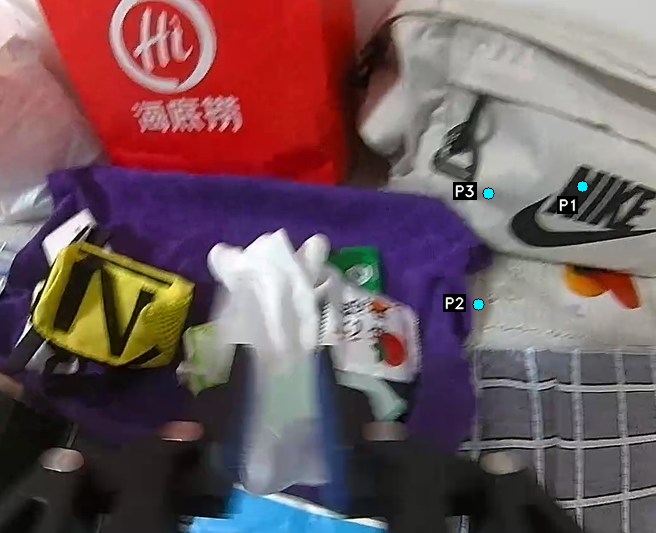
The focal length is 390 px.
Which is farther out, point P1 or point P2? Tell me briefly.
point P2

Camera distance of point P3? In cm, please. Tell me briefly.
Roughly 24.9 centimetres.

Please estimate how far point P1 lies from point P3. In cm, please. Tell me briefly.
Around 6.9 centimetres, point to point.

